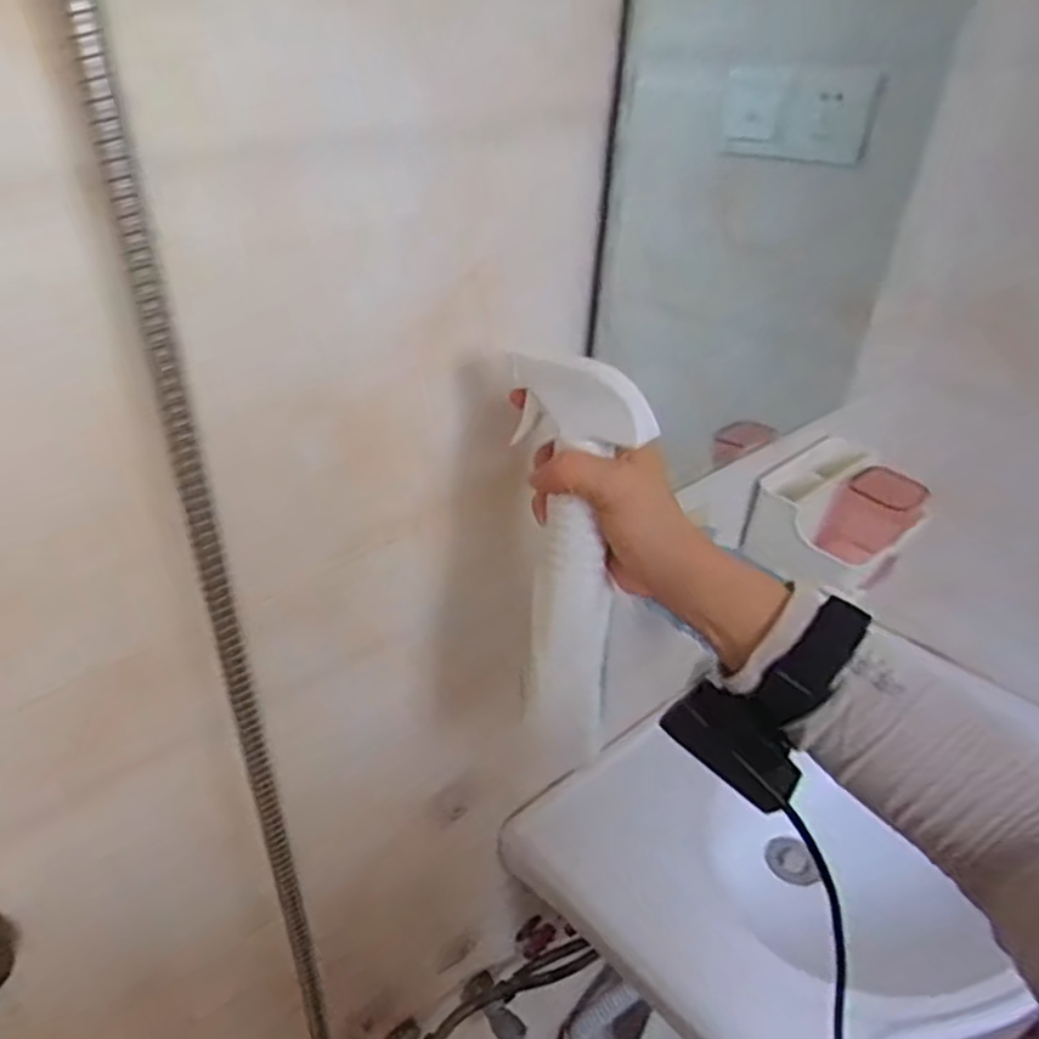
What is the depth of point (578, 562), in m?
0.397
